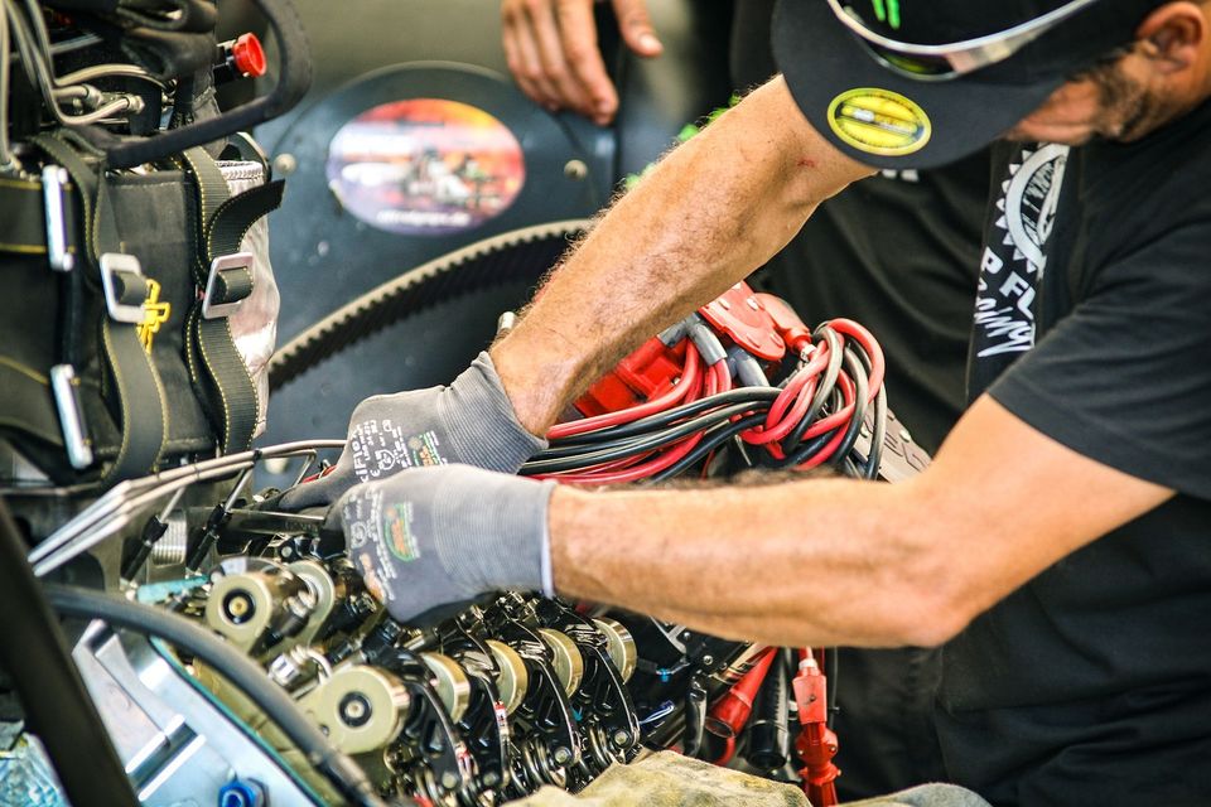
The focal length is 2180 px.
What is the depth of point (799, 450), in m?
1.766
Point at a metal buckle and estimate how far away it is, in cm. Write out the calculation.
Pixel: (56, 218)
Edge pixels: (51, 165), (61, 271)
Size in pixels = sqrt((61 - 51)**2 + (271 - 165)**2) = 106 px
Physical size ~ 7.1 cm
Distance = focal length * physical size / size in pixels = 2180 * 7.1 / 106 = 146.0 cm
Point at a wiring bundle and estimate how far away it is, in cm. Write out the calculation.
Pixel: (728, 400)
Edge pixels: (524, 465), (882, 367)
Size in pixels = sqrt((882 - 524)**2 + (465 - 367)**2) = 371 px
Physical size ~ 30.4 cm
Distance = focal length * physical size / size in pixels = 2180 * 30.4 / 371 = 178.6 cm
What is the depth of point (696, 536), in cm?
143.9
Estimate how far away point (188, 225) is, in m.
1.579
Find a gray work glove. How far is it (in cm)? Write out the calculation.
Pixel: (427, 435)
Edge pixels: (283, 496), (512, 407)
Size in pixels = sqrt((512 - 283)**2 + (496 - 407)**2) = 246 px
Physical size ~ 19.4 cm
Distance = focal length * physical size / size in pixels = 2180 * 19.4 / 246 = 171.9 cm
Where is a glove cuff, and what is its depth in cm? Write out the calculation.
Pixel: (501, 535)
Edge pixels: (488, 590), (514, 477)
Size in pixels = sqrt((514 - 488)**2 + (590 - 477)**2) = 116 px
Physical size ~ 7.8 cm
Distance = focal length * physical size / size in pixels = 2180 * 7.8 / 116 = 146.6 cm
